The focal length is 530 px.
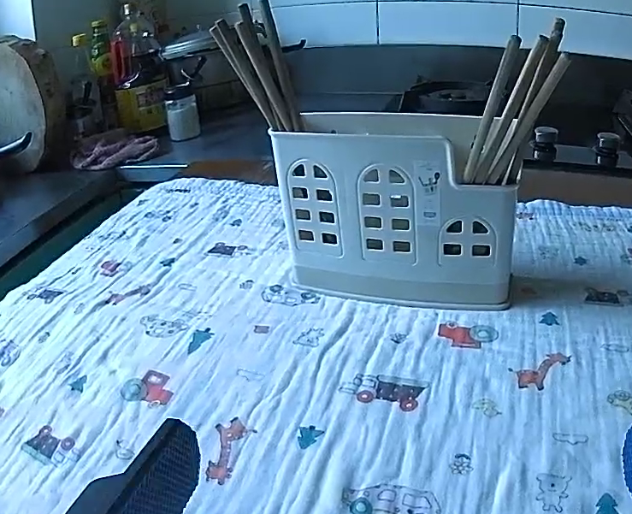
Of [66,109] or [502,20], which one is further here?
[502,20]

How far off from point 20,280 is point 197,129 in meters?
0.464

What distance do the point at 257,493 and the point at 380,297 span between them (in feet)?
0.676

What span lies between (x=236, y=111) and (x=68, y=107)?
0.388m

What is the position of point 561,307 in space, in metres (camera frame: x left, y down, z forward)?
(-0.198, 0.041, 0.395)

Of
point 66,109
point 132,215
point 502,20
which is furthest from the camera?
point 502,20

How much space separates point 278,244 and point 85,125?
0.689 metres

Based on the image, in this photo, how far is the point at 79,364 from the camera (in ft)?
1.317

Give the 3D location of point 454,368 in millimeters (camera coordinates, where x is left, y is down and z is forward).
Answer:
(-93, 76, 345)

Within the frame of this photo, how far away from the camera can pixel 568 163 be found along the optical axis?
72.0 centimetres

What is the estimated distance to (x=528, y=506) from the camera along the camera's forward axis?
0.790ft

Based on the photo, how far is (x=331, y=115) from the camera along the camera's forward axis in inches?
17.31

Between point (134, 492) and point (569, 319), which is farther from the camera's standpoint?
point (569, 319)

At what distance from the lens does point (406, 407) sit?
0.321 meters

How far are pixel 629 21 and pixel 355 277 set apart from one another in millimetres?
993

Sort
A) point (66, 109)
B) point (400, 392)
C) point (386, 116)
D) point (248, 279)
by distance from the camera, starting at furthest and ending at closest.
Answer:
point (66, 109), point (248, 279), point (386, 116), point (400, 392)

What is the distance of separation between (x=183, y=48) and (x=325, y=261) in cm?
86.0

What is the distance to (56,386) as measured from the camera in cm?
37.9

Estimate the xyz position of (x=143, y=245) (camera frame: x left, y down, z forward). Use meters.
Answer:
(0.200, -0.015, 0.587)

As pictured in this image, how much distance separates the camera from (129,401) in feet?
1.171

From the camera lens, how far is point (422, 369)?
13.78 inches

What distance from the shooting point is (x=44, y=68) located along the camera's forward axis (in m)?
0.851
